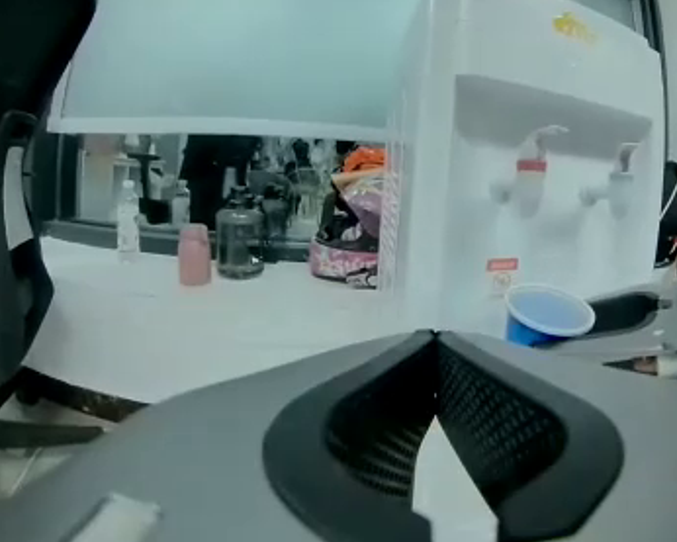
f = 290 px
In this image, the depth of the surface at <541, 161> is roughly 7 inches.
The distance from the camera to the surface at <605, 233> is 9 inches.
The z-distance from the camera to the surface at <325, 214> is 32 inches.
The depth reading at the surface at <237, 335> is 21 inches.
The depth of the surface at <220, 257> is 30 inches.
